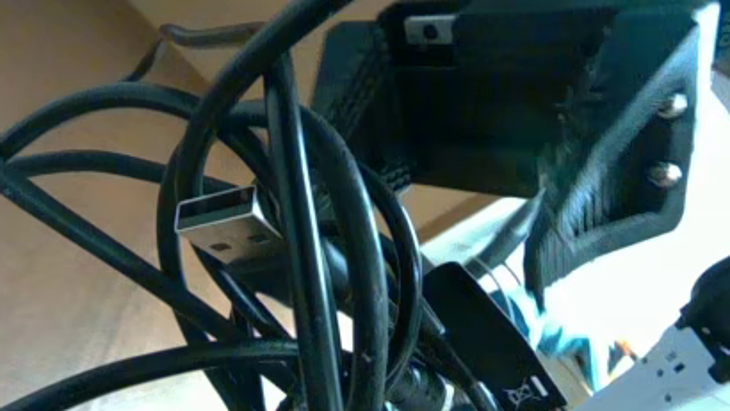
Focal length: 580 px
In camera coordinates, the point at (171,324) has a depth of 48.4 cm.
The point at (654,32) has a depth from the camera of 13.4 cm.
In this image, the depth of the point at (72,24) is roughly 62.1 cm.
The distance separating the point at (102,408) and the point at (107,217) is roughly 17.5 cm.
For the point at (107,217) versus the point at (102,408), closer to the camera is the point at (102,408).
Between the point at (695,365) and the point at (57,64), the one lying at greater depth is the point at (57,64).
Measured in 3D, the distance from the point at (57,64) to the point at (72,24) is 8.7 cm.
